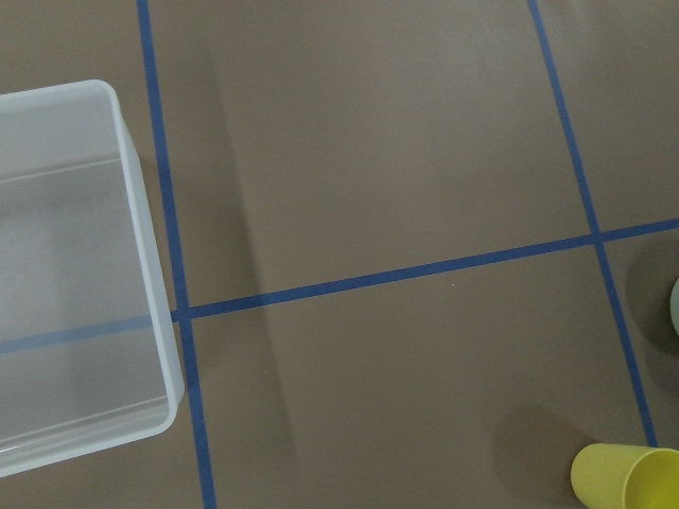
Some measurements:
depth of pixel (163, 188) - 0.434 meters
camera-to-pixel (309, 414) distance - 0.420 meters
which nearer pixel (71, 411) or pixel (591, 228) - pixel (71, 411)
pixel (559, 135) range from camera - 0.516 meters
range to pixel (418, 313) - 0.454 meters
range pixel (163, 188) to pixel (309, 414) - 0.234 meters
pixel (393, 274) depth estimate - 0.457 meters
